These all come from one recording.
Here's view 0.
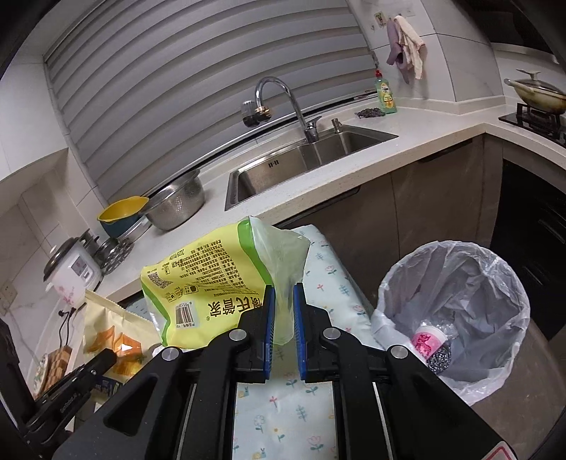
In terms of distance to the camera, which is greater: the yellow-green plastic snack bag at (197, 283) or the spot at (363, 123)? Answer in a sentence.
Between the yellow-green plastic snack bag at (197, 283) and the spot at (363, 123), the one lying at greater depth is the spot at (363, 123).
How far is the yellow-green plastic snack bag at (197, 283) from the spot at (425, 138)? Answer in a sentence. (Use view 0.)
The distance separating the yellow-green plastic snack bag at (197, 283) and the spot at (425, 138) is roughly 66.9 centimetres.
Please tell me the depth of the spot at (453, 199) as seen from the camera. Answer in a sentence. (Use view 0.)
The range from the camera to the spot at (453, 199) is 61.7 centimetres.
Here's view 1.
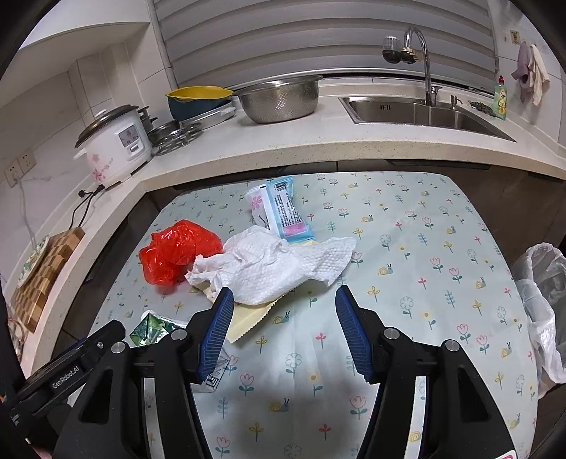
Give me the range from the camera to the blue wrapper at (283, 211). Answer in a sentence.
Seen from the camera, the blue wrapper at (283, 211) lies at a depth of 30.1 centimetres.
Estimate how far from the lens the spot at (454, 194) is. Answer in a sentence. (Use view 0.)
In camera coordinates, the spot at (454, 194) has a depth of 60.7 centimetres.
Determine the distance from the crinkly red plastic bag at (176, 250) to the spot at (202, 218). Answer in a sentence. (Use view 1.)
A straight line from the crinkly red plastic bag at (176, 250) to the spot at (202, 218) would be 18.4 centimetres long.
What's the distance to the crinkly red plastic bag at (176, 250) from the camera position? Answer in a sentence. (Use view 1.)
The z-distance from the camera to the crinkly red plastic bag at (176, 250) is 24.6 centimetres.
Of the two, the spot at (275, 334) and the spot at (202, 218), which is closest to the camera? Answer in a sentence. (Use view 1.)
Checking the spot at (275, 334) against the spot at (202, 218), the one with less depth is the spot at (275, 334).
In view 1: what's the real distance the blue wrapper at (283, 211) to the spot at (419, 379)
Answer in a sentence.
The direct distance between the blue wrapper at (283, 211) and the spot at (419, 379) works out to 26.6 centimetres.
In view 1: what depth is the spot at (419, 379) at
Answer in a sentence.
The camera is separated from the spot at (419, 379) by 14.6 centimetres.
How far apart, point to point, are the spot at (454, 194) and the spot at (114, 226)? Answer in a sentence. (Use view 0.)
From the spot at (454, 194) to the spot at (114, 226) it is 137.3 centimetres.
